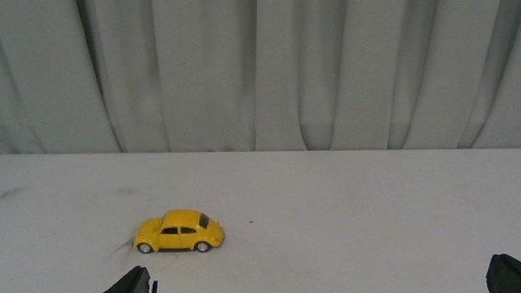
Not the length, the width: how wide is the car?
Answer:
4.5 cm.
Work out how long the car is.
Answer:
10.0 cm.
